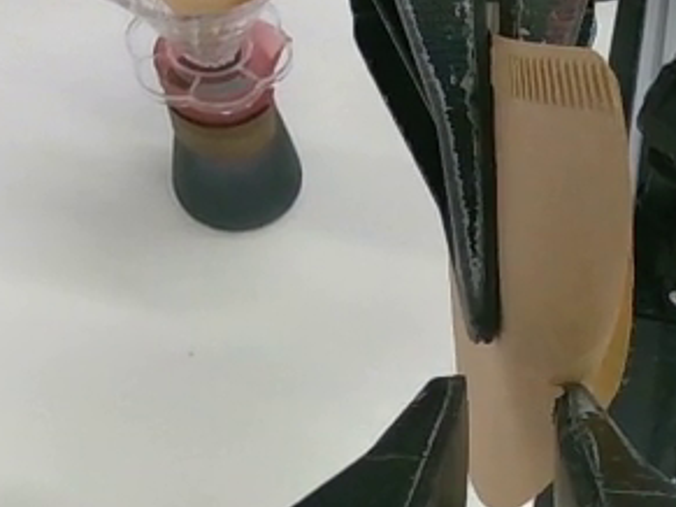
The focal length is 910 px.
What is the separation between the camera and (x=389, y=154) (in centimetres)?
70.0

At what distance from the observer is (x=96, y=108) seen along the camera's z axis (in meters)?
0.725

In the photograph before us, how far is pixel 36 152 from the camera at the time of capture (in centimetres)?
70.3

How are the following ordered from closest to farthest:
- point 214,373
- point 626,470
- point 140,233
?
point 626,470
point 214,373
point 140,233

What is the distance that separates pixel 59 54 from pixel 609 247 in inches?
26.64

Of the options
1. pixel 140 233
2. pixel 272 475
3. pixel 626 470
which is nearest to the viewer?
pixel 626 470

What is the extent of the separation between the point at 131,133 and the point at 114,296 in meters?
0.139

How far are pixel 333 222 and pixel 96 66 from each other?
23.2 centimetres

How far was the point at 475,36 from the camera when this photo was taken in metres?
0.145

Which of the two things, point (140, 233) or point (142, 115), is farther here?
point (142, 115)

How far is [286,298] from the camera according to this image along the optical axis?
634mm

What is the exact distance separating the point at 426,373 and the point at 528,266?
45.8cm

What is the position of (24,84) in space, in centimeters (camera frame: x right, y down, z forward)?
(-23.2, -12.6, 73.8)

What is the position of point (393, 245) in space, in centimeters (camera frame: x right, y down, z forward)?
(4.1, -0.6, 65.7)

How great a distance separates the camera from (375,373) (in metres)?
0.603

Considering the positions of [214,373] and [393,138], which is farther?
[393,138]

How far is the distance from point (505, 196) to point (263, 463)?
45.0 centimetres

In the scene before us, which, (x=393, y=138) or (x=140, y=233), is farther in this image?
(x=393, y=138)

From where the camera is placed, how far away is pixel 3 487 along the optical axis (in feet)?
1.872

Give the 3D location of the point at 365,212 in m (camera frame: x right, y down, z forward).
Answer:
(0.022, -0.029, 0.672)

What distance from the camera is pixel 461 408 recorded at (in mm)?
128

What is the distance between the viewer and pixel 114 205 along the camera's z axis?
26.66 inches

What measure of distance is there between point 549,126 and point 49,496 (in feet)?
1.629
